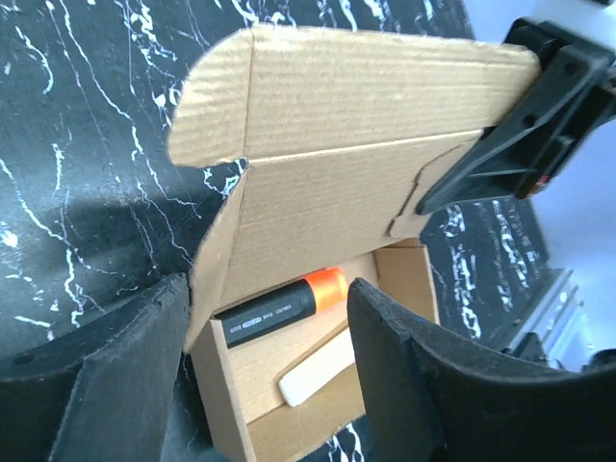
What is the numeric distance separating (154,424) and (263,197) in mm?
106

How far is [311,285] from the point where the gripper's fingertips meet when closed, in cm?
15.9

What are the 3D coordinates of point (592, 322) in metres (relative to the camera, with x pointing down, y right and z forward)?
(0.153, 0.472, 0.726)

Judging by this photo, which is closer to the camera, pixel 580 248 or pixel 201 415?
pixel 201 415

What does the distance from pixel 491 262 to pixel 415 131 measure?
0.385 meters

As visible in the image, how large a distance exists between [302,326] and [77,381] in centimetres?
25.6

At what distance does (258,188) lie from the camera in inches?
7.05

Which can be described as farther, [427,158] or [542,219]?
[542,219]

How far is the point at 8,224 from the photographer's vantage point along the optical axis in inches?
8.10

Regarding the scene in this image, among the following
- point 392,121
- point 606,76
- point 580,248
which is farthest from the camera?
point 580,248

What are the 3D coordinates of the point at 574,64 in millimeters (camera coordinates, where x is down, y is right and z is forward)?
(-93, 148, 244)

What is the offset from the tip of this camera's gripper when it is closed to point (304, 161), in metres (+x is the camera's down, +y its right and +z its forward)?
(-0.050, 0.013, 0.036)

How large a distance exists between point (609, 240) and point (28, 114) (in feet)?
2.498

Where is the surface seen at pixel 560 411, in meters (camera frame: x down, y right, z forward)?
(0.020, 0.027, 0.047)

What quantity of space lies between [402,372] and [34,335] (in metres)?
0.202

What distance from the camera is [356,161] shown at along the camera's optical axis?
20.7 cm

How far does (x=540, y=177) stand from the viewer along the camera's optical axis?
290mm

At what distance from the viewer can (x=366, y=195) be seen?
23.5 cm

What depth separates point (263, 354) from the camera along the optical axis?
290 millimetres

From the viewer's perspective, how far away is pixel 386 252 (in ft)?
1.187

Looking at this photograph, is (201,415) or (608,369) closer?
(608,369)

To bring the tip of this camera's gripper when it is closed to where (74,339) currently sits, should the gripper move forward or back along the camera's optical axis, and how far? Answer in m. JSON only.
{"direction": "back", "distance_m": 0.064}

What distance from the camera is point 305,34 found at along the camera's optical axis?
15.1 centimetres

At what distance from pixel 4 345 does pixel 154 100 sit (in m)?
0.174

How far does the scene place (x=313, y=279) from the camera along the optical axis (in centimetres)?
30.9

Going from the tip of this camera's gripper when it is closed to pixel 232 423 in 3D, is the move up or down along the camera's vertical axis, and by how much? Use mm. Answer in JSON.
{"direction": "down", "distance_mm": 85}

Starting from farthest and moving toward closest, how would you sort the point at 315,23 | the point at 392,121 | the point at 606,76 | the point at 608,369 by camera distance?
the point at 315,23, the point at 606,76, the point at 392,121, the point at 608,369
